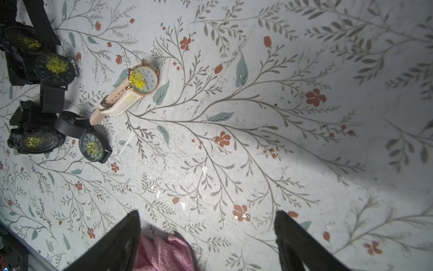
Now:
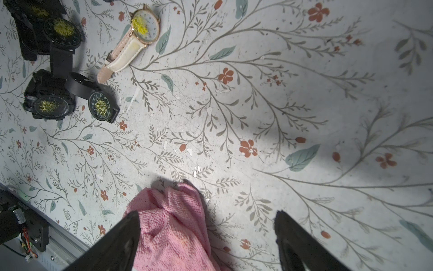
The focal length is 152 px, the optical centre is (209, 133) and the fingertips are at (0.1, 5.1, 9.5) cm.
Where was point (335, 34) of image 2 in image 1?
[331, 121]
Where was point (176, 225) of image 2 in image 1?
out of view
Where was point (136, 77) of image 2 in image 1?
[131, 122]
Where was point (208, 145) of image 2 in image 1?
[201, 203]
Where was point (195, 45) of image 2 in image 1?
[193, 103]
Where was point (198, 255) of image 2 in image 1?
out of view
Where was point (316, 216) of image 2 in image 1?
out of view
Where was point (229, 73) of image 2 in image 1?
[226, 137]
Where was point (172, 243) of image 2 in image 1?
out of view
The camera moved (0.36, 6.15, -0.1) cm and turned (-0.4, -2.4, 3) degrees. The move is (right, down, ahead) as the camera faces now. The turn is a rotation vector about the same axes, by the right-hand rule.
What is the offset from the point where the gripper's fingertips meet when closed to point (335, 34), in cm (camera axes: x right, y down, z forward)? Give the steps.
Same point in image 1: (331, 121)
Lens distortion: small
Without the rotation = (331, 121) rotated by (0.4, 2.4, -3) degrees = (341, 113)
Shift in y = 113 - 34 = 79 px
Pixels from centre = 113 - 133 = -20 px
Depth = (focal length * move down - pixels from centre * move ahead) / shift = (152 * 6.15 - (-20) * (-0.1)) / 79 = (934.8 - 2) / 79 = 932.8 / 79 = 11.8 cm
Right of the camera ~ 9.9 cm
Down from the camera ~ -7.1 cm
Offset = (right, down, depth) - fingertips = (9.9, -7.1, 11.8) - (0.1, 5.1, 9.5) = (9.8, -12.2, 2.3) cm
Between the fingers? no
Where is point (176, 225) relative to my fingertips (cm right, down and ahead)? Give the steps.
Same point in image 1: out of view, so can't triangulate
Depth by eye ~ 16.5 cm
Right of the camera ~ -3.6 cm
Down from the camera ~ 9.3 cm
Offset = (right, down, depth) - fingertips = (-3.6, 9.3, 16.5) - (0.1, 5.1, 9.5) = (-3.7, 4.2, 7.0) cm
Between the fingers? no
